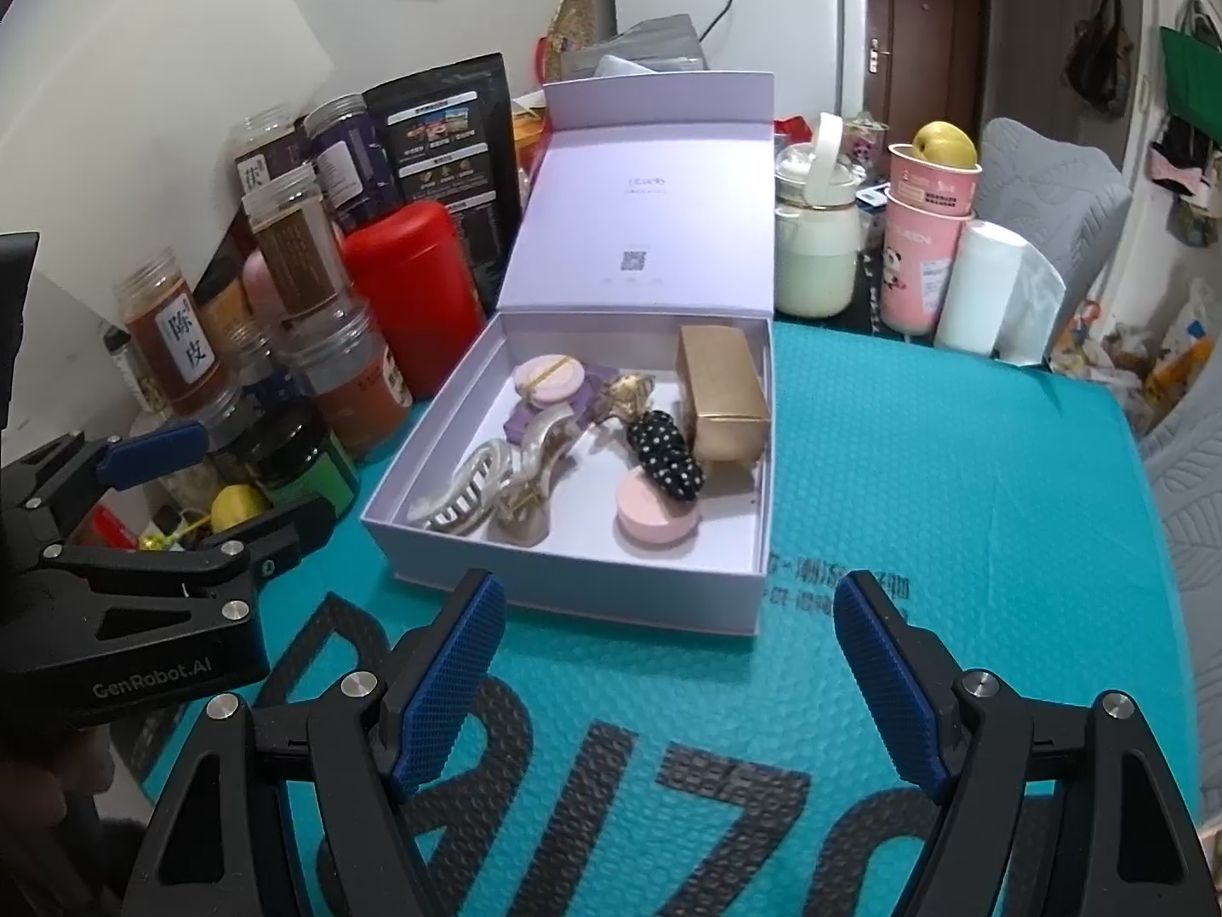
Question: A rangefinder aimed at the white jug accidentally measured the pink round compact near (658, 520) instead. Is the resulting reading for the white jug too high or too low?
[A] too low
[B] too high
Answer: [A]

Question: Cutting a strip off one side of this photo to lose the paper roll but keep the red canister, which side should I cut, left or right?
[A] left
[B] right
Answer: [B]

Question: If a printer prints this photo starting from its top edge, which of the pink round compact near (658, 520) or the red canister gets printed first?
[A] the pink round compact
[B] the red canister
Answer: [B]

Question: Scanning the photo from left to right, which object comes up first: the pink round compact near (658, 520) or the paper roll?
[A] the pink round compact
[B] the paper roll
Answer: [A]

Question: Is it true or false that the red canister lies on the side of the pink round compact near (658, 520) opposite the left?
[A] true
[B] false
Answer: [B]

